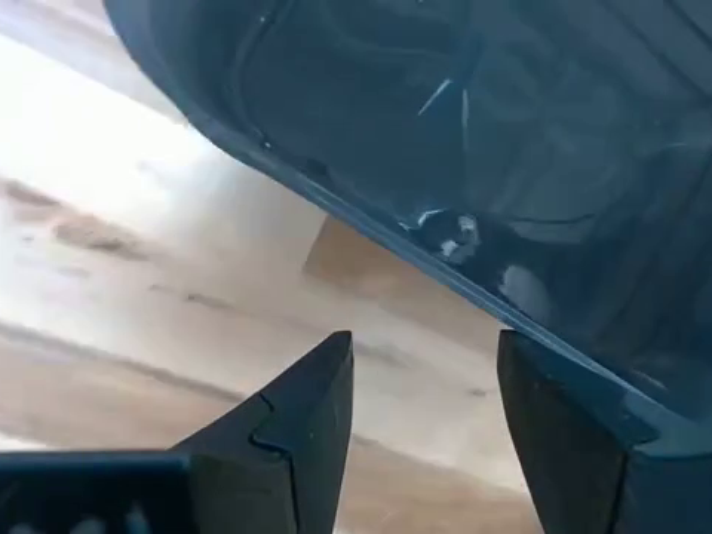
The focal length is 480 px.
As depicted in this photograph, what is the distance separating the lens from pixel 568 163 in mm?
207

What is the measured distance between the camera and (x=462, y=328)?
0.700ft

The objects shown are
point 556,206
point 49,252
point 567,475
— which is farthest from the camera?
point 556,206

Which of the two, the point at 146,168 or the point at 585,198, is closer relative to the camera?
the point at 146,168

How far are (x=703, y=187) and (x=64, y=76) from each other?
0.274 metres

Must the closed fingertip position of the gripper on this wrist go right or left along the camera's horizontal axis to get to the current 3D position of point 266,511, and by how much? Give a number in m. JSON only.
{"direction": "left", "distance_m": 0.026}

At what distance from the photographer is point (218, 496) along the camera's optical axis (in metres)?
0.038

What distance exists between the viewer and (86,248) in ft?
0.603

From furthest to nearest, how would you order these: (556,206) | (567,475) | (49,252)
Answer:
(556,206) > (49,252) > (567,475)

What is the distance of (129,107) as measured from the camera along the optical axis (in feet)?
0.592

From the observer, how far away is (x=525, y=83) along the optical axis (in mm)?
198

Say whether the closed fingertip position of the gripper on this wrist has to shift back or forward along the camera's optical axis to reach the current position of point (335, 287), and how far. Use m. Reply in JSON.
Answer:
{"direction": "forward", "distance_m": 0.093}

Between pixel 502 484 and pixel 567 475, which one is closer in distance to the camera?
pixel 567 475

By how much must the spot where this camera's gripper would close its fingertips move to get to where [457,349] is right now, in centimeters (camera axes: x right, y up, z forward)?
(2.9, -1.8, 10.6)

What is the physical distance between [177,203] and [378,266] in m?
0.083

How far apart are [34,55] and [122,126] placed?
0.116 feet

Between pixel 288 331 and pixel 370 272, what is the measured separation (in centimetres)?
4.1

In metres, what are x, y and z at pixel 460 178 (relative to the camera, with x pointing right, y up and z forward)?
(0.043, 0.036, 0.196)

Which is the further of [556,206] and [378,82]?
[556,206]

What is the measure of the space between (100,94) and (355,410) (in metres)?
0.158

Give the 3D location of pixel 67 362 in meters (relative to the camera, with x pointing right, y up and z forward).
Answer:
(-0.109, -0.036, 0.187)

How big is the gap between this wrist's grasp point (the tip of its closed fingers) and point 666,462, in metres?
0.058

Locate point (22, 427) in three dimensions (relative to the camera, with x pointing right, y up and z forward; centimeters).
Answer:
(-12.5, -6.1, 18.7)

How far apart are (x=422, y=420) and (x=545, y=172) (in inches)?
4.79

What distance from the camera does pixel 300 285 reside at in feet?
0.653

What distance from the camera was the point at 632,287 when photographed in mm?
217

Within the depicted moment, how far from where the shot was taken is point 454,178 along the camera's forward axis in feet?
0.642
